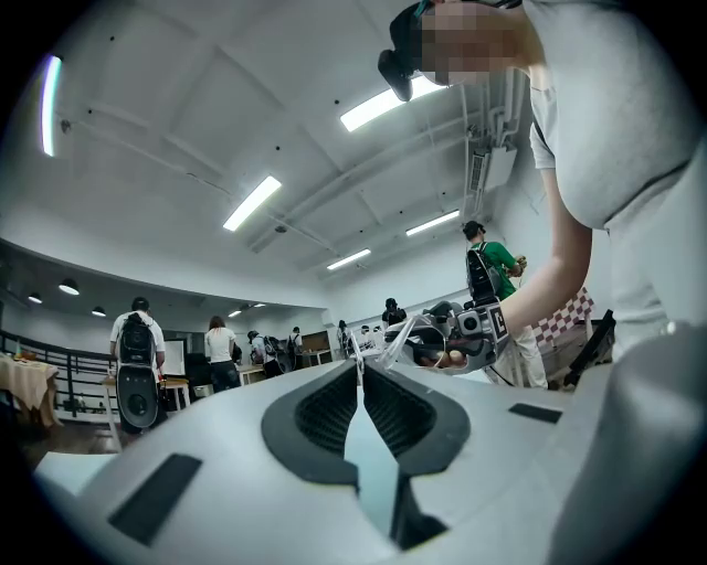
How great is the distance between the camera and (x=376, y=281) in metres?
5.00

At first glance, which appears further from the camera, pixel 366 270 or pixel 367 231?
pixel 366 270

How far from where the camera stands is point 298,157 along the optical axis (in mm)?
2155

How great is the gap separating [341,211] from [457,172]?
256.3cm

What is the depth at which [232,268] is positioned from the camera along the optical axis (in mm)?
2945

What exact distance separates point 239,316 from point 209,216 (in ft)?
13.25

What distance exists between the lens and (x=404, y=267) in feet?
15.61

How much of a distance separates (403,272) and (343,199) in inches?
106.53

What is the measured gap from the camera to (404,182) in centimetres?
294.8

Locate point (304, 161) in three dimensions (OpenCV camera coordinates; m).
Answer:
(-0.824, -1.872, 2.246)

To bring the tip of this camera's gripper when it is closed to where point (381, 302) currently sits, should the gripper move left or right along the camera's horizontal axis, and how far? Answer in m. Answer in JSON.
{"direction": "right", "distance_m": 0.720}

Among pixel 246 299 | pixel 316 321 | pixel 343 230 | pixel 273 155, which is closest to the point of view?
pixel 273 155

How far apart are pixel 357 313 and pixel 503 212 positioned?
4895 millimetres

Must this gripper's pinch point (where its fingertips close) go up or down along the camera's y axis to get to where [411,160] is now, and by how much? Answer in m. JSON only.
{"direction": "up", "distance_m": 2.068}

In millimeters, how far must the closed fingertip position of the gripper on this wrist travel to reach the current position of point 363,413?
544

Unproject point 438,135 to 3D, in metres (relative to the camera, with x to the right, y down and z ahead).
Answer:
(1.259, -2.256, 1.951)

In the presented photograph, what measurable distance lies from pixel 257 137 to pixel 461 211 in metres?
4.41

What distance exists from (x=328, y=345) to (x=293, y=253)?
2.89 metres

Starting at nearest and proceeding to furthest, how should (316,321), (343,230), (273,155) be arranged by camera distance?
(273,155)
(343,230)
(316,321)

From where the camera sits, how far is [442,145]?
2.01m

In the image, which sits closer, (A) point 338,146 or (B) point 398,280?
(A) point 338,146

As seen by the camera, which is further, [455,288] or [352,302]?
[352,302]

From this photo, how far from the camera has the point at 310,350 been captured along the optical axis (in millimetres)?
4896

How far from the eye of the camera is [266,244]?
11.244 ft

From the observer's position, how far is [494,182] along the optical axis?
2354 mm

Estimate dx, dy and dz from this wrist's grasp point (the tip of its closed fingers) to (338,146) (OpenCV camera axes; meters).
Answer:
(-0.280, -2.073, 2.000)

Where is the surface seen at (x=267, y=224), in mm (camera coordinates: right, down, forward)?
(-1839, -1156, 3135)
